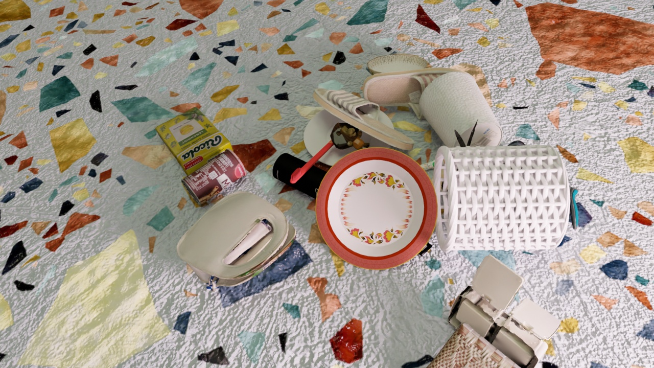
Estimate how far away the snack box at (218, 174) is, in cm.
100.9
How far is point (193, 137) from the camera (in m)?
1.09
